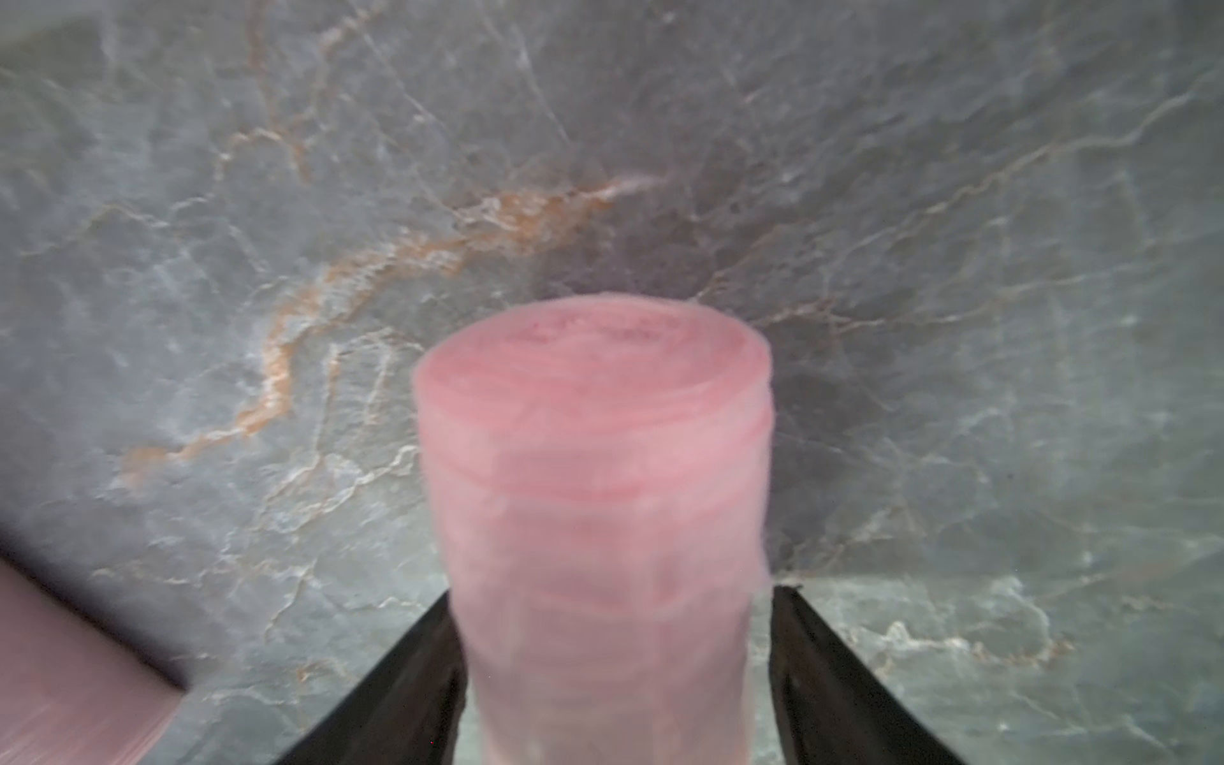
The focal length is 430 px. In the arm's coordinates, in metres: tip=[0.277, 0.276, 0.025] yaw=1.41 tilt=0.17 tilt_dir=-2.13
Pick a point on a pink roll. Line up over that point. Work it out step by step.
Pink roll: pixel (125, 705)
Spot straight below the gripper: (624, 565)
Error right in the picture ≈ -0.175 m
Error up in the picture ≈ -0.078 m
Picture right, in the arm's axes = (cos(yaw), sin(yaw)) = (cos(1.41), sin(1.41)) = (0.160, 0.987)
Picture up, in the arm's axes = (-sin(yaw), cos(yaw)) = (-0.987, 0.160)
Move = error right · picture right + error up · picture up = -0.175 · (0.160, 0.987) + (-0.078) · (-0.987, 0.160) = (0.049, -0.185) m
New position = tip + move = (0.277, 0.276) + (0.049, -0.185) = (0.326, 0.091) m
Length of the move = √(0.049² + (-0.185)²) = 0.191 m
Lined up before moving (within 0.02 m)? 0.191 ≥ 0.02, so no
